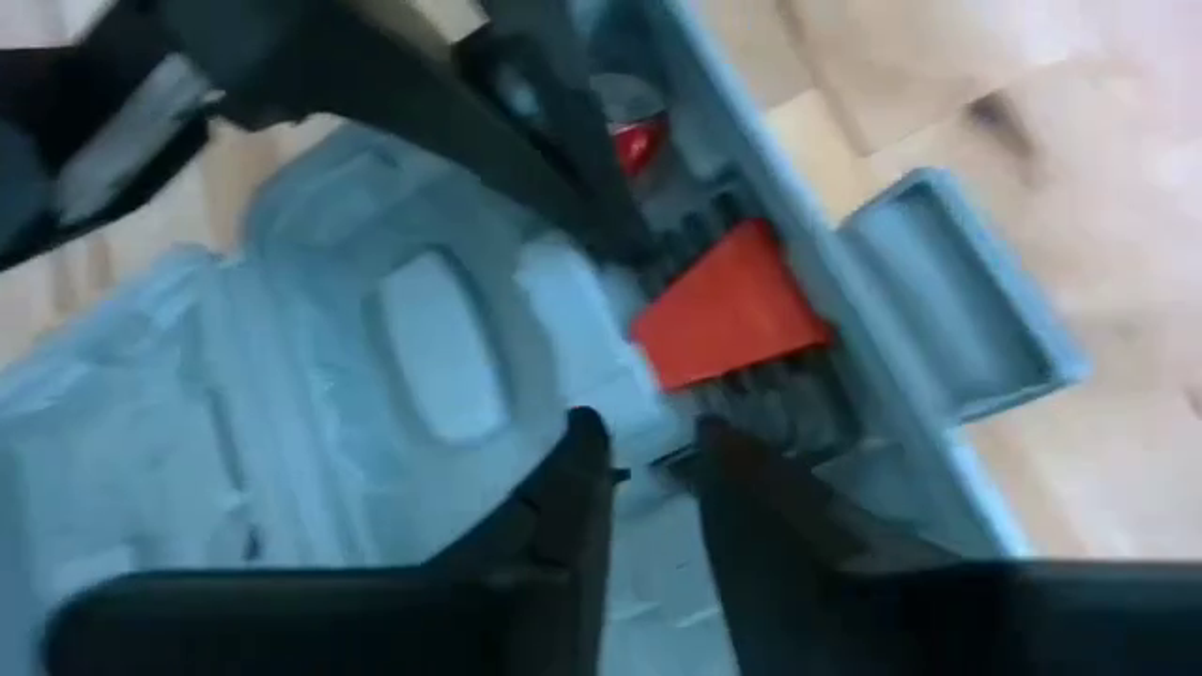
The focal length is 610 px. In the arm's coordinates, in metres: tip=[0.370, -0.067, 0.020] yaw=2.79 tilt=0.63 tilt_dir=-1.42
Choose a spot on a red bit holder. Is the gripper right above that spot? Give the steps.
Red bit holder: at (733, 318)
Spot straight below the gripper: (697, 445)
Error right in the picture: about 0.010 m
Error up in the picture: about 0.027 m
Picture right, in the arm's axes = (cos(yaw), sin(yaw)) = (cos(2.79), sin(2.79)) = (-0.939, 0.344)
Picture up, in the arm's axes = (-sin(yaw), cos(yaw)) = (-0.344, -0.939)
Move = error right * picture right + error up * picture up = 0.010 * (-0.939, 0.344) + 0.027 * (-0.344, -0.939) = (-0.019, -0.022) m
Goal = tip + move = (0.370, -0.067) + (-0.019, -0.022) = (0.351, -0.089) m
Distance to move = sqrt((-0.019)^2 + (-0.022)^2) = 0.029 m
Lined up (within 0.02 m)? 0.029 >= 0.02, so no
